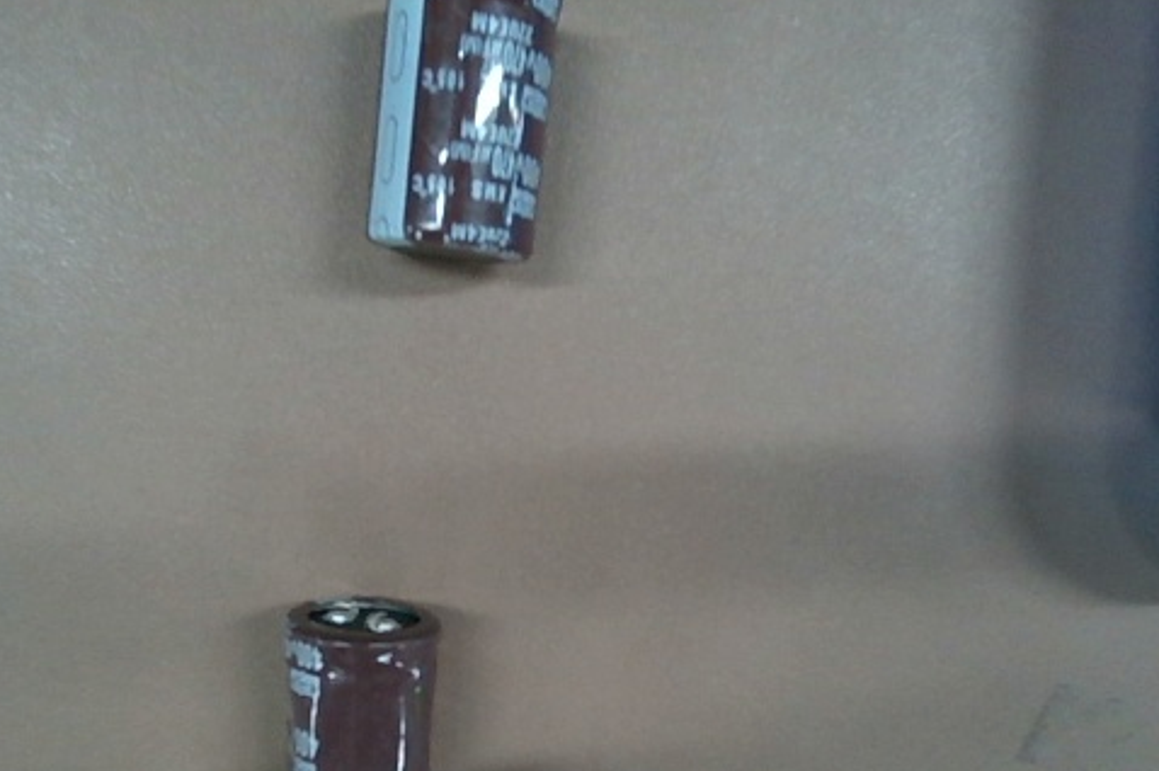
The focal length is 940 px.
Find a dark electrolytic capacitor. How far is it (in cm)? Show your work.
Position in the image: (474, 13)
Opposite edges: (382, 94), (547, 108)
Size in the image = √((547 − 382)² + (108 − 94)²) = 166 px
True size ≈ 2.7 cm
Depth = focal length × true size ÷ size in the image = 940 × 2.7 ÷ 166 = 15.3 cm
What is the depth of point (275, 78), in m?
0.173
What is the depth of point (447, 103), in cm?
14.9
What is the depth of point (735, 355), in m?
0.189
